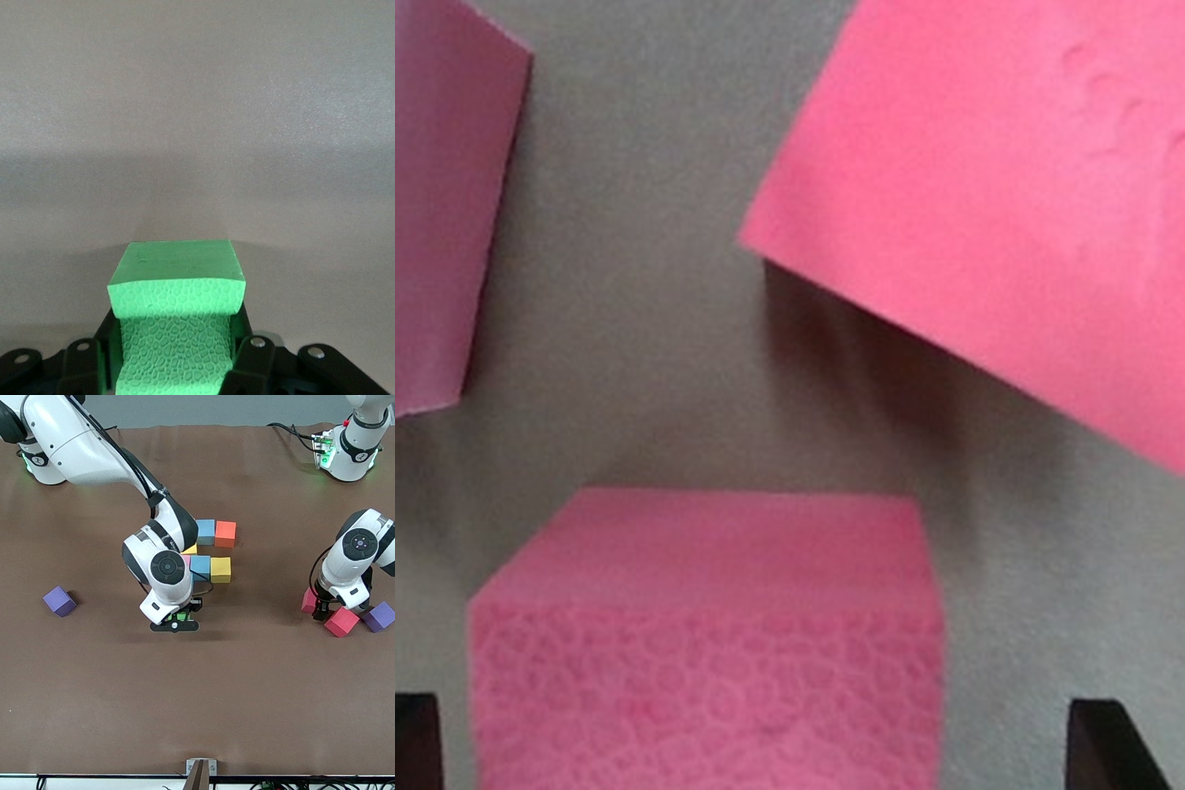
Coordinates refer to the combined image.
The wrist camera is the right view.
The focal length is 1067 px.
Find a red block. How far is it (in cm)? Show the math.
Position in the image: (706, 716)
Edges: (475, 747), (936, 747)
Size in the image = 936 - 475 = 461 px
True size ~ 5.8 cm
Depth = focal length * true size / size in the image = 1067 * 5.8 / 461 = 13.4 cm
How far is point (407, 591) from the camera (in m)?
0.191
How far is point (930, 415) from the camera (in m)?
0.187
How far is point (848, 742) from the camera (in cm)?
13.2
